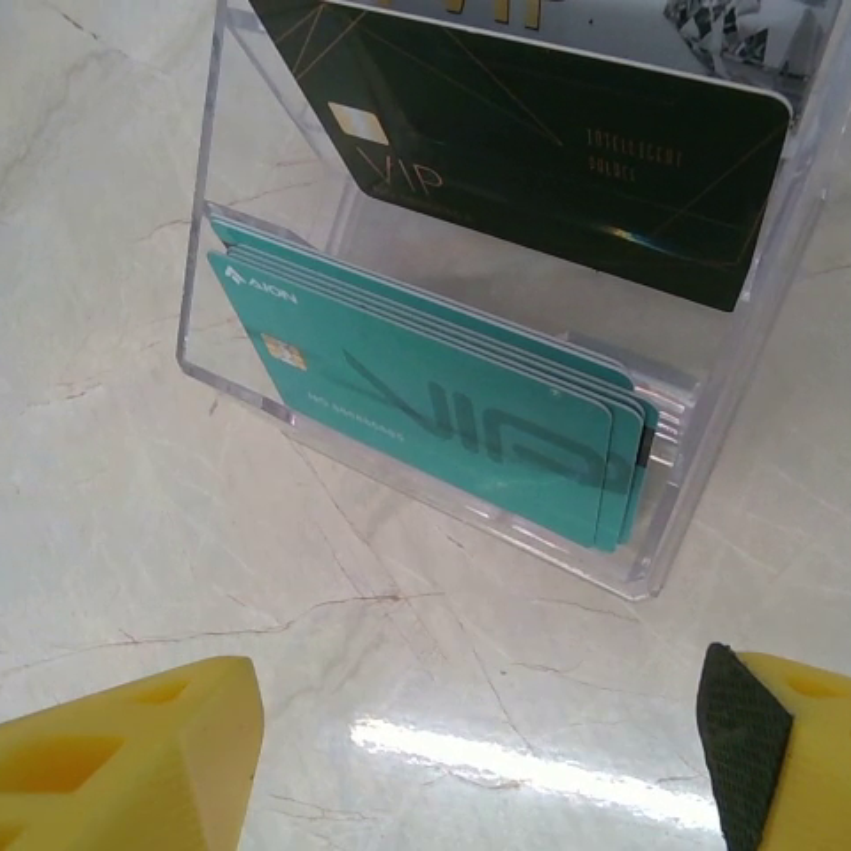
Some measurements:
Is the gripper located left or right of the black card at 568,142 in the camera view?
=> Left
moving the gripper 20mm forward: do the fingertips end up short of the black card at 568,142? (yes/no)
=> Yes
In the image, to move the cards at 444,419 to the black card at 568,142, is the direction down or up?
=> Up
